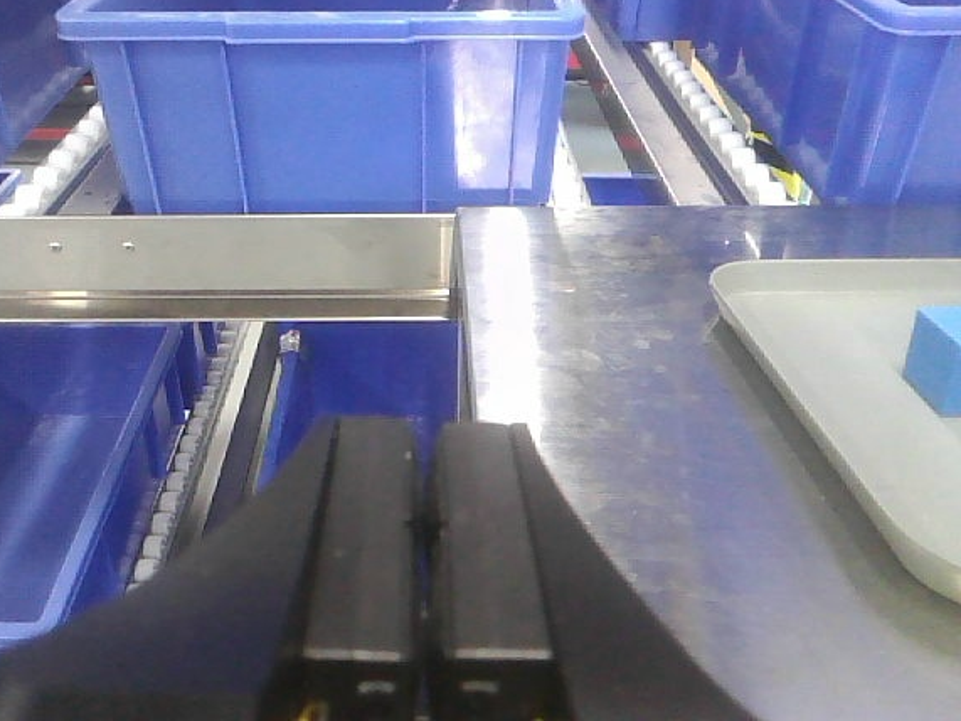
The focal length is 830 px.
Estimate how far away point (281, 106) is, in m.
0.567
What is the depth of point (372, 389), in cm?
137.2
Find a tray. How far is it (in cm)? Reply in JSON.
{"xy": [823, 324], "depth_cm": 42.9}
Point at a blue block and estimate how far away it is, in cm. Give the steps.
Position in the image: (933, 363)
Edge pixels: (932, 307), (932, 405)
Apparent size = 405 − 307 = 98 px
True size ≈ 4.2 cm
Distance = focal length × true size ÷ apparent size = 830 × 4.2 ÷ 98 = 35.6 cm
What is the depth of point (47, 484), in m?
1.118
